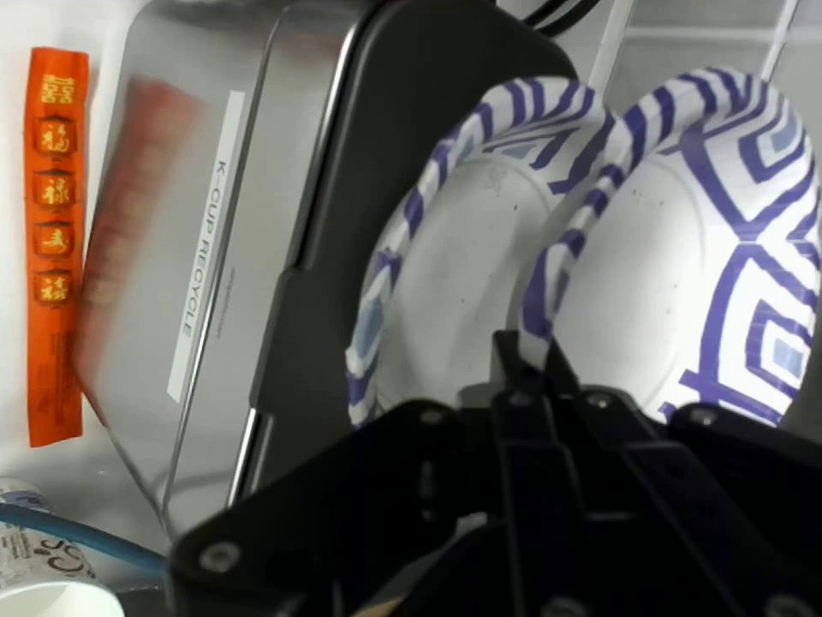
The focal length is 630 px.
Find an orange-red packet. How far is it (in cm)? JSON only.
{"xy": [59, 67], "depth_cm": 31.2}
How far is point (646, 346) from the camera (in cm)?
20.5
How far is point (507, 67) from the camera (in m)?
0.210
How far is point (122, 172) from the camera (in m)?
0.322
